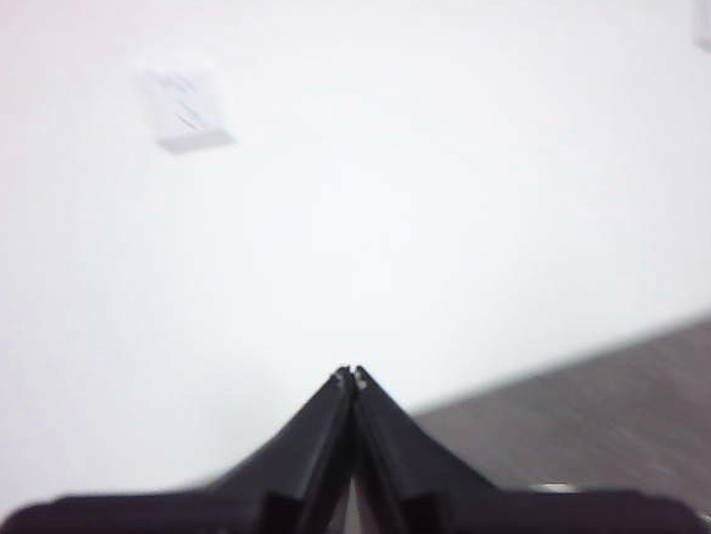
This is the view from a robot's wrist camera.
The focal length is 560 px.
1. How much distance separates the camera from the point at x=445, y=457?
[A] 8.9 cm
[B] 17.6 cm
A
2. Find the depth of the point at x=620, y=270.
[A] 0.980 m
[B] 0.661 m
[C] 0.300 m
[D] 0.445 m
A
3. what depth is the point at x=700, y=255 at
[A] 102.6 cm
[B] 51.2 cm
A
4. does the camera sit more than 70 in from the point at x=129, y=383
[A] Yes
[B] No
B
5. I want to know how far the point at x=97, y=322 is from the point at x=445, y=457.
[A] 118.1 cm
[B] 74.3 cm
B
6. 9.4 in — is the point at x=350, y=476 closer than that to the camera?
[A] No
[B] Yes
B
